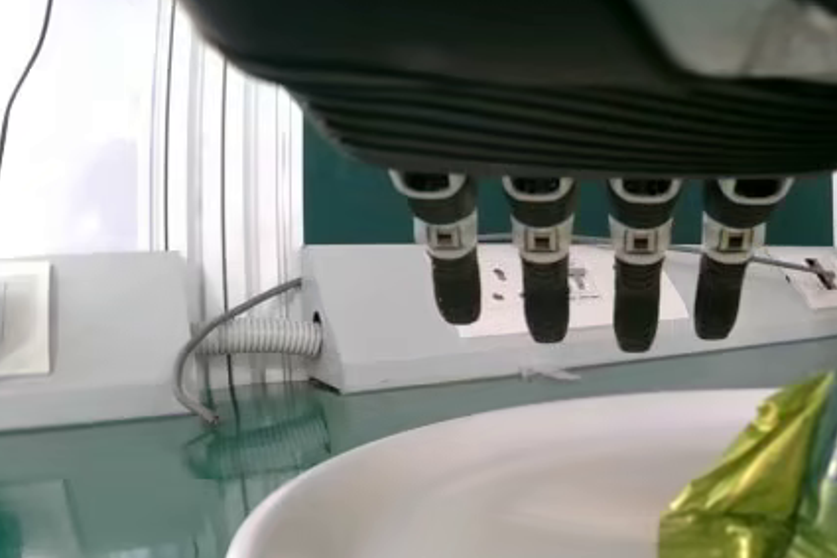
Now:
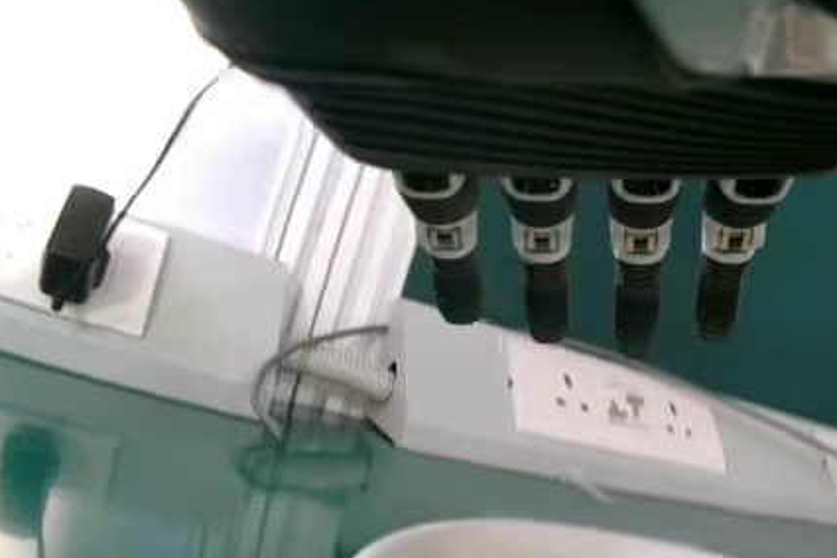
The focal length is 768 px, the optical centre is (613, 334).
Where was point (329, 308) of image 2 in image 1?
[236, 280]
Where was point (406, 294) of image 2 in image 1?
[309, 242]
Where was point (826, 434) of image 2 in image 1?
[782, 253]
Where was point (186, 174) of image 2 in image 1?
[50, 199]
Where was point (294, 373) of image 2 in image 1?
[220, 355]
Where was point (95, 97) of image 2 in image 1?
out of view
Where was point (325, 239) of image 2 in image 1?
[210, 213]
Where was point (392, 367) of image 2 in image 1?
[316, 317]
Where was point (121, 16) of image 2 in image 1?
out of view
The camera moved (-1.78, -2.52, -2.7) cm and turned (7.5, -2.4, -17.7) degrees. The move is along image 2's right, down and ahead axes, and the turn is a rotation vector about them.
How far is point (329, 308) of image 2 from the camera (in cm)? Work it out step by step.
Same point in image 1: (236, 280)
Lens distortion: too large to triangulate
Depth: about 50.0 cm
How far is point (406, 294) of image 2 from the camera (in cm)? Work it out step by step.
Same point in image 1: (309, 242)
Lens distortion: too large to triangulate
Depth: about 52.3 cm
